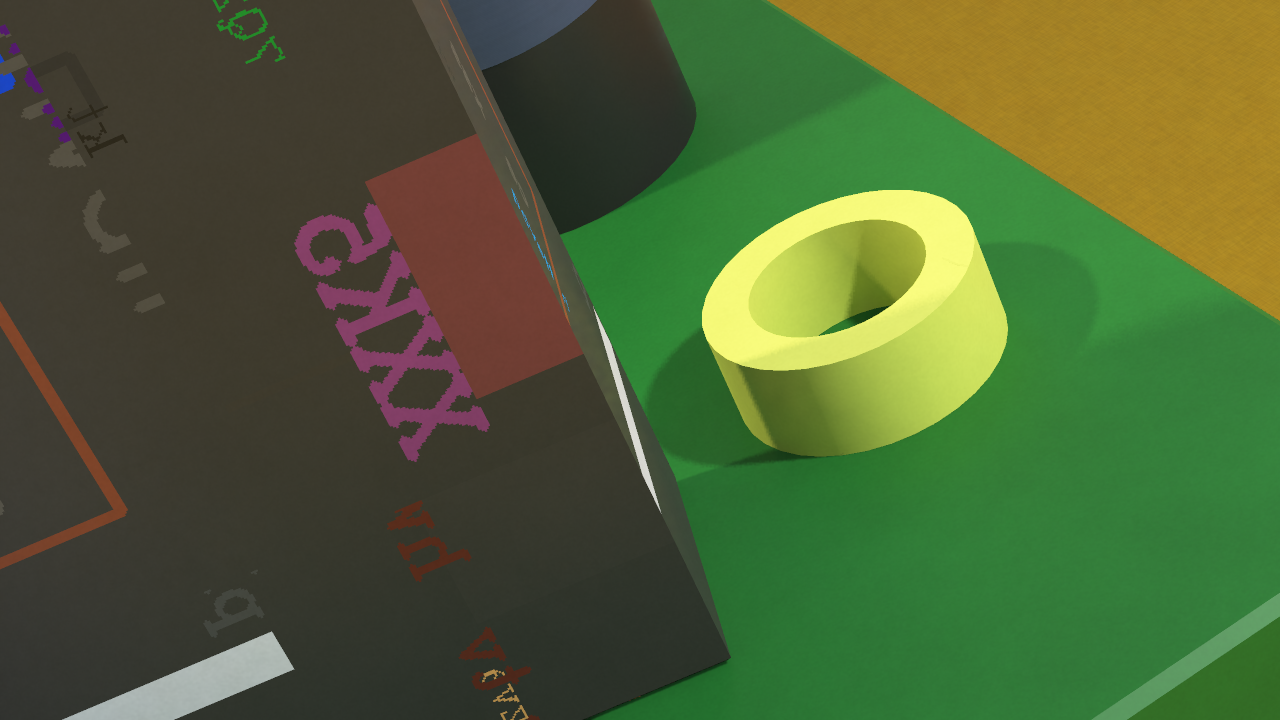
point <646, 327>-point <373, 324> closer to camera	Point <373, 324>
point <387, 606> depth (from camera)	45.9 centimeters
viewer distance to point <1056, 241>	53.3 centimeters
